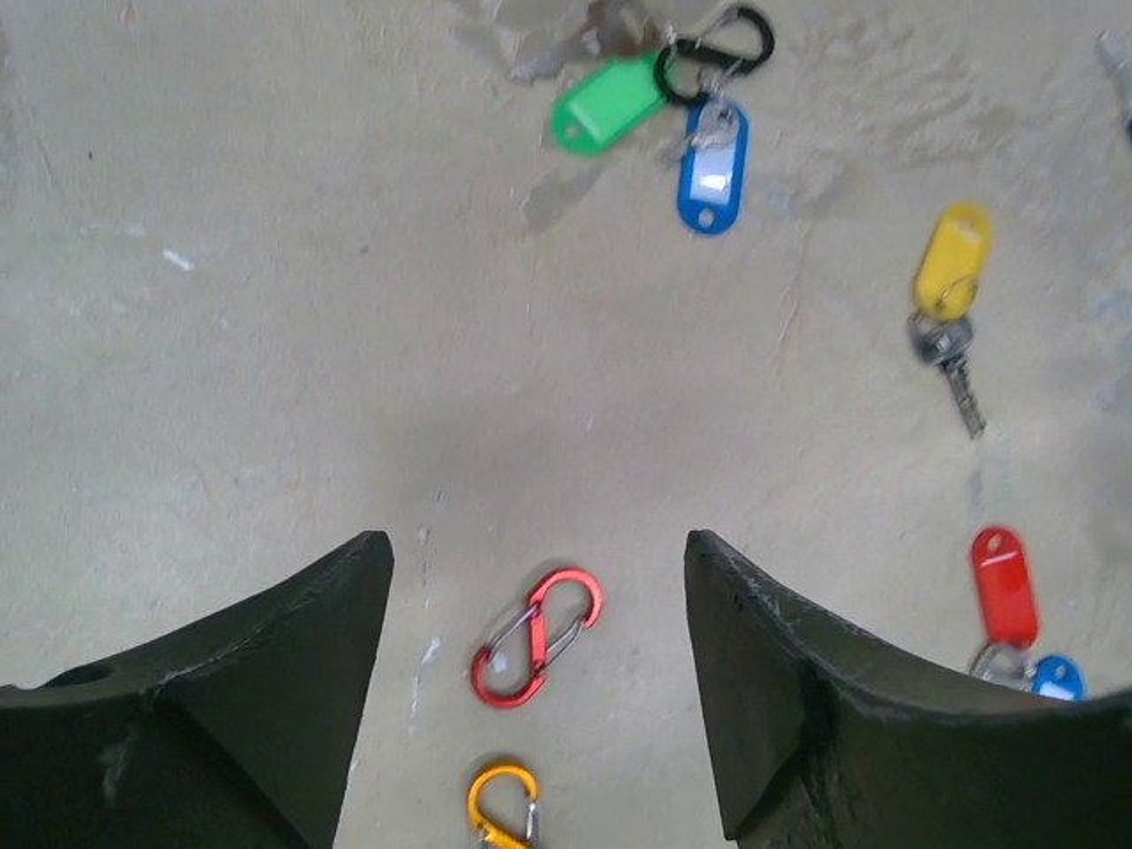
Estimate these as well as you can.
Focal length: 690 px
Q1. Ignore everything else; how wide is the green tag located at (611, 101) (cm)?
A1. 2.2

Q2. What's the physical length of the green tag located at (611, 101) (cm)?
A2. 3.9

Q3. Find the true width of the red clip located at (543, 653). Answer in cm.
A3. 1.8

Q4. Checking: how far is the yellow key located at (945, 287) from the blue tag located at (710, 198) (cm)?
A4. 9.5

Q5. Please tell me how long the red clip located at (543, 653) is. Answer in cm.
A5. 5.2

